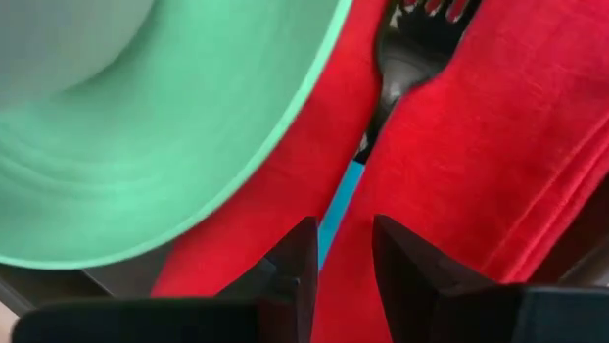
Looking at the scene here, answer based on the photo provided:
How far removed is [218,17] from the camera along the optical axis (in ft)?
0.37

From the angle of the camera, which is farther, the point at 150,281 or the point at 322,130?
the point at 150,281

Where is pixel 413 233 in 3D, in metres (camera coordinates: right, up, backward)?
(0.030, -0.017, -0.085)

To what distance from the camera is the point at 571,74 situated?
0.290 ft

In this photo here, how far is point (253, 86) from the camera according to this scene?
0.11m

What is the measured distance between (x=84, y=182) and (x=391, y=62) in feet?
0.43

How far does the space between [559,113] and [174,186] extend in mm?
128

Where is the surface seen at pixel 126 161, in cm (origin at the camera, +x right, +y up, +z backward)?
(-7.4, 0.4, -13.3)

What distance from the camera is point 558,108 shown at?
91 mm

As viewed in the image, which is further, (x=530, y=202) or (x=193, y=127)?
(x=193, y=127)

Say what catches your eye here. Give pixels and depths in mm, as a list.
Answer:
- fork [405, 55]: 101 mm

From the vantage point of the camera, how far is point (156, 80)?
0.409 feet

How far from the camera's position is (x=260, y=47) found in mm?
110

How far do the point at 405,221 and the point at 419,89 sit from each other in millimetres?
45

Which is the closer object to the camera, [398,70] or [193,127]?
[398,70]

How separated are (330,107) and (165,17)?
7.0cm

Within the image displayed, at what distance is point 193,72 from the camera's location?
0.12m

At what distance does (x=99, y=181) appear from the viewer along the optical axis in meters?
0.13
